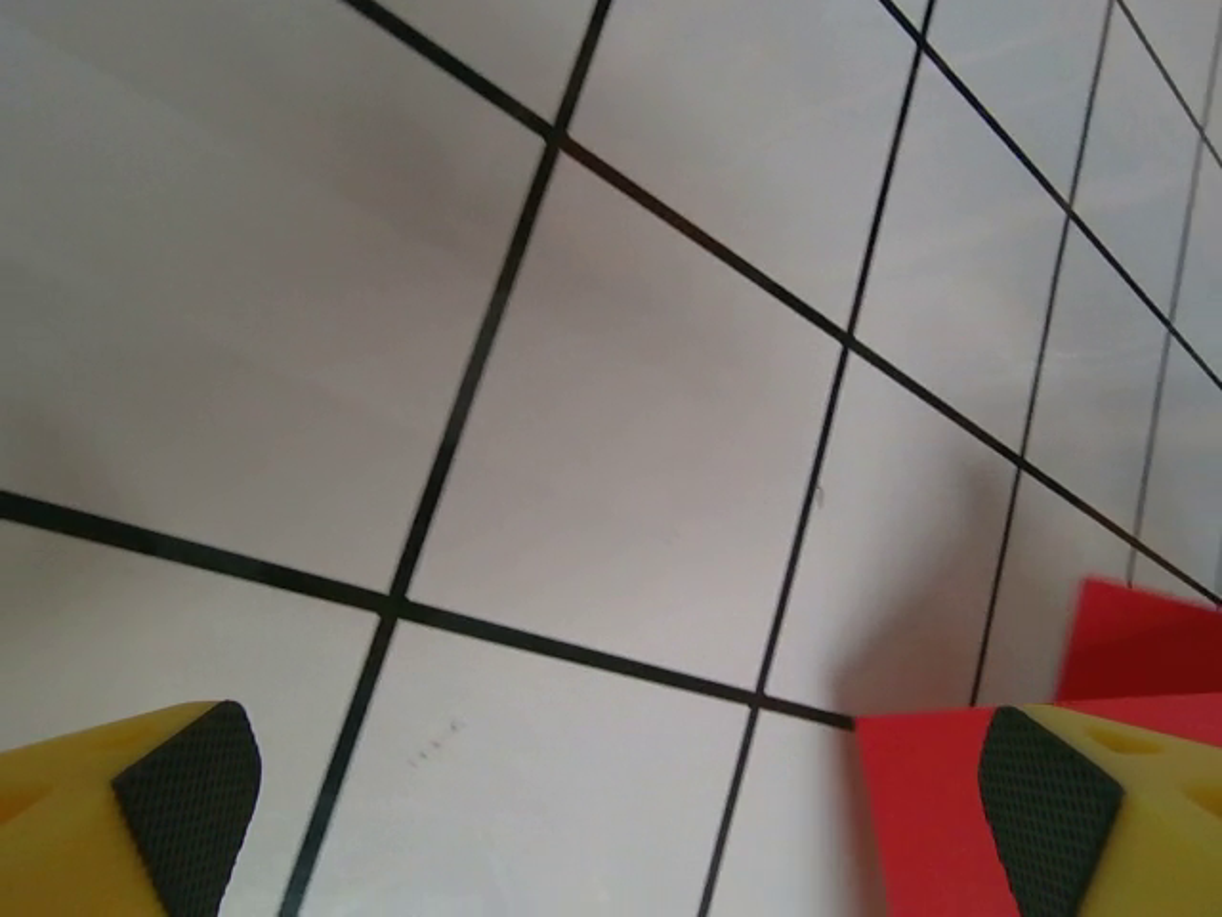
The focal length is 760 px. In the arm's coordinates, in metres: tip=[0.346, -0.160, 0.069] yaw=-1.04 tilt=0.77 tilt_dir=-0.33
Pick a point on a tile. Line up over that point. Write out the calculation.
Tile: at (252, 237)
Going straight down, the gripper lands at: (428, 647)
Offset right in the image ≈ -0.031 m
Offset up in the image ≈ 0.072 m
Image right, in the arm's axes = (cos(yaw), sin(yaw)) = (cos(-1.04), sin(-1.04)) = (0.506, -0.862)
Image up, in the arm's axes = (-sin(yaw), cos(yaw)) = (0.862, 0.506)
Move = offset right * image right + offset up * image up = -0.031 * (0.506, -0.862) + 0.072 * (0.862, 0.506) = (0.046, 0.063) m
New position = tip + move = (0.346, -0.160) + (0.046, 0.063) = (0.392, -0.097) m
Distance to move = sqrt(0.046^2 + 0.063^2) = 0.078 m
Lined up already (within 0.02 m)? 0.078 >= 0.02, so no
